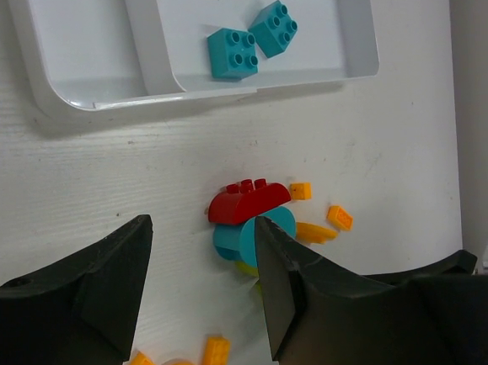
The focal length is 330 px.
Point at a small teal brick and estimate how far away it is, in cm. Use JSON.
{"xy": [273, 29], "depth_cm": 27.1}
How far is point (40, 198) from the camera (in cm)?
18.8
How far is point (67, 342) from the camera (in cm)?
6.7
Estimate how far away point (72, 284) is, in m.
0.07
